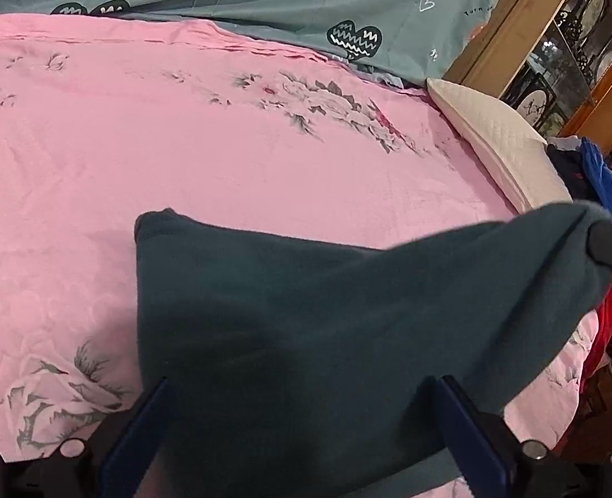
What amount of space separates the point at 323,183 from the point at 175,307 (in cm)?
22.9

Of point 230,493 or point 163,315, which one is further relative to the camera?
point 163,315

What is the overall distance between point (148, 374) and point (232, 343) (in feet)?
0.15

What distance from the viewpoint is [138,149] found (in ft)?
0.90

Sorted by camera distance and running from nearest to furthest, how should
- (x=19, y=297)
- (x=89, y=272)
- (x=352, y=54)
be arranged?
(x=19, y=297), (x=89, y=272), (x=352, y=54)

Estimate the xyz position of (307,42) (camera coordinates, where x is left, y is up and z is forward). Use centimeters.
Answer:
(-0.5, 43.4, 62.6)

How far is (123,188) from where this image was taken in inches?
9.45

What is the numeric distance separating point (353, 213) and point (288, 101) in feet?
0.73

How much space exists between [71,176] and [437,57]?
92.6 centimetres

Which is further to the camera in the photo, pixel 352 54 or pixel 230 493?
pixel 352 54

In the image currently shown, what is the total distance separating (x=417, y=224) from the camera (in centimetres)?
39.1

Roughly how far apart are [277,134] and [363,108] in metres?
0.27

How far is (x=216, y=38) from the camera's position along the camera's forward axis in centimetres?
48.9

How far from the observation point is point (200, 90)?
0.39m

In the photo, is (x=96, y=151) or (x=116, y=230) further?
(x=96, y=151)

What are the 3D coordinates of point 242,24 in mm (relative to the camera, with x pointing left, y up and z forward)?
(119, 435, 551)

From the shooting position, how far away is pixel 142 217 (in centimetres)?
20.4

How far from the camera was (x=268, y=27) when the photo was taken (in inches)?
22.88

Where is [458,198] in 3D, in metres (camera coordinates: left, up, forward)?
(-0.260, 0.091, 0.547)

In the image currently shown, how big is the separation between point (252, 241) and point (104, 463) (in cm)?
15.7

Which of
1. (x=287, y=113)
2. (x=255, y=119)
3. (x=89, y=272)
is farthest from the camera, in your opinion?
(x=287, y=113)

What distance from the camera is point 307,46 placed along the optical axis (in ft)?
2.02

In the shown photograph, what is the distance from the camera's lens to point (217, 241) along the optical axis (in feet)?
0.66
